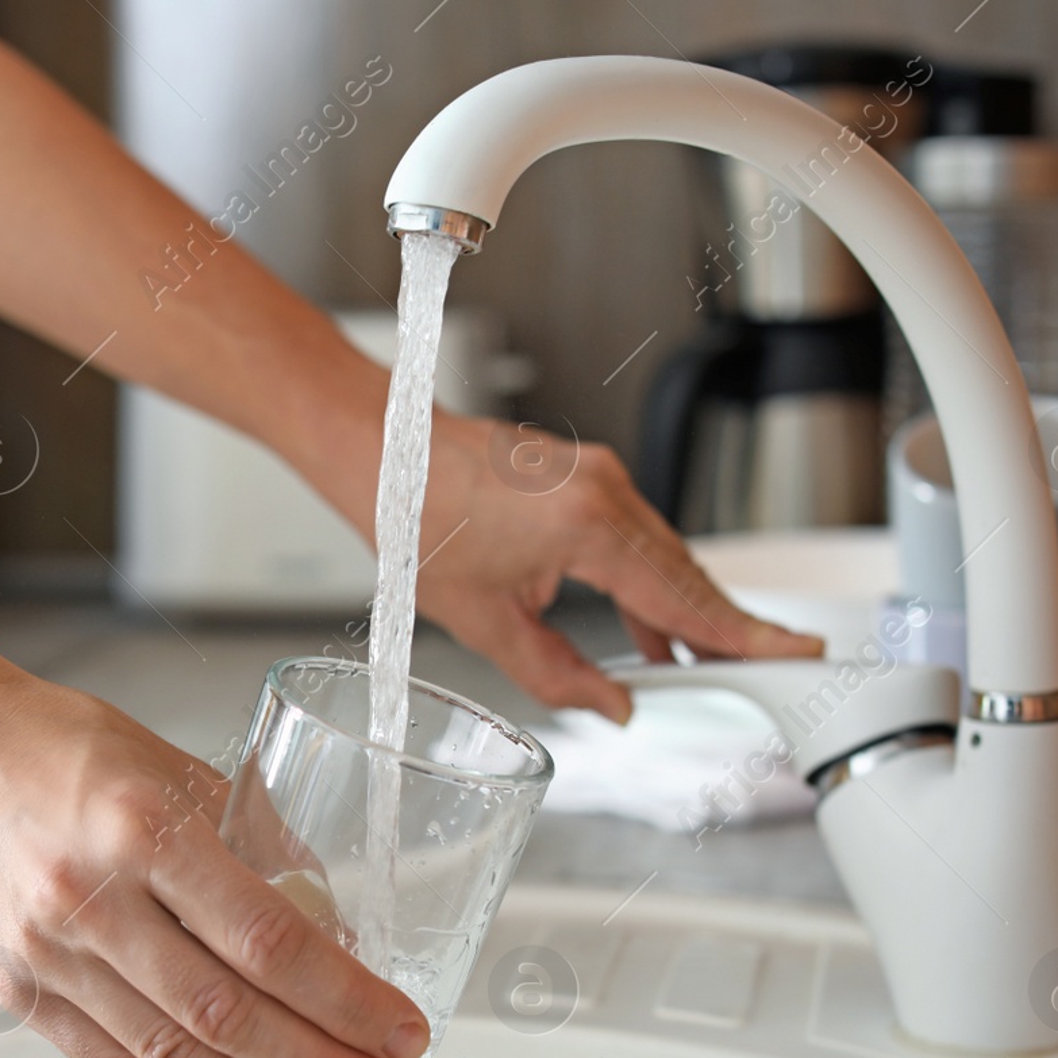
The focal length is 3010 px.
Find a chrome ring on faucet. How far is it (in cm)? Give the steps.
Position in the image: (876, 757)
Edges: (811, 783), (951, 727)
Size in the image = sqrt((951 - 811)**2 + (783 - 727)**2) = 151 px
Actual size ~ 4.2 cm
Distance = focal length * actual size / size in the image = 3010 * 4.2 / 151 = 83.7 cm
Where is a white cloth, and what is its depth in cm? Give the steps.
Position in the image: (674, 764)
Edges: (550, 753), (793, 770)
Size in the image = sqrt((793 - 550)**2 + (770 - 753)**2) = 244 px
Actual size ~ 9.3 cm
Distance = focal length * actual size / size in the image = 3010 * 9.3 / 244 = 114.7 cm
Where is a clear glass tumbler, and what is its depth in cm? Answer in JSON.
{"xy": [364, 896], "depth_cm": 68.2}
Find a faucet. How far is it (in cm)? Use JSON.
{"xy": [861, 731], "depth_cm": 84.0}
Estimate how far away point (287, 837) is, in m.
0.686
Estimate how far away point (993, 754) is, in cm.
81.7
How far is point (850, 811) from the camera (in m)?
0.845
